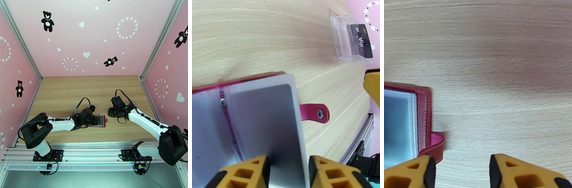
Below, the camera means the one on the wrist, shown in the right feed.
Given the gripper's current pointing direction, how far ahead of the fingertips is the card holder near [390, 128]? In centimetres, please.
About 7.1 centimetres, forward only.

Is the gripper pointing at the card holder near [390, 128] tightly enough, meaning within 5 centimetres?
No

